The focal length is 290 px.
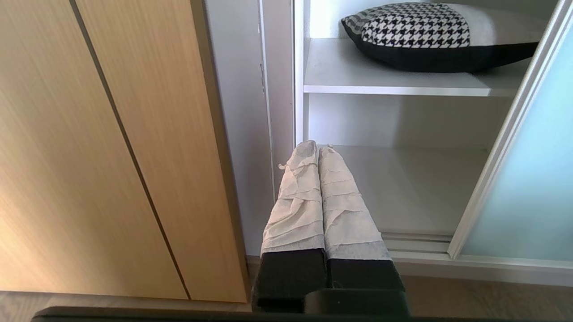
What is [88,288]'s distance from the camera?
0.806 m

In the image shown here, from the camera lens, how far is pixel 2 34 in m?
0.406

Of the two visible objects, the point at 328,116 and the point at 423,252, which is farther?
the point at 328,116

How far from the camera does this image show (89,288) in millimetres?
806

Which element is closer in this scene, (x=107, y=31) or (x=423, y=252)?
(x=107, y=31)

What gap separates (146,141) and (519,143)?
747mm

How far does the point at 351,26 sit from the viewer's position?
715 millimetres

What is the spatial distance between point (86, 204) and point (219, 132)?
1.107ft

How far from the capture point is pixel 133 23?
38.6 centimetres

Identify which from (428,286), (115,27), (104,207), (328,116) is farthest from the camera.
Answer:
(328,116)

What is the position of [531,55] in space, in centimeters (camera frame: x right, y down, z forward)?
(51.0, -22.8, 60.1)

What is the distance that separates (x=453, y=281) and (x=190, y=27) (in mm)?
927

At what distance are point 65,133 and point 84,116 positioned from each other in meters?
0.063

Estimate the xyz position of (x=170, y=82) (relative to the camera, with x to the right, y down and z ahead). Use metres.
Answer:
(-0.175, -0.121, 0.428)

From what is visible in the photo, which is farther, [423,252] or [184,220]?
[423,252]

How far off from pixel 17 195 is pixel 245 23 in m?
0.594

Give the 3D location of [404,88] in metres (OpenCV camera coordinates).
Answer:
(0.259, -0.169, 0.640)

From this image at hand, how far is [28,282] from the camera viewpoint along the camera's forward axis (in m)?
0.812

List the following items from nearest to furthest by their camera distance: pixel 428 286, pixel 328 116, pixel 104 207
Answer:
pixel 104 207 < pixel 428 286 < pixel 328 116

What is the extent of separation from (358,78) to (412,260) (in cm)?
54.7

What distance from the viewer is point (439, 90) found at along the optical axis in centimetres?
61.7

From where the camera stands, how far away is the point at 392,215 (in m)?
0.947

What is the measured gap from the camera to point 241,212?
740 mm
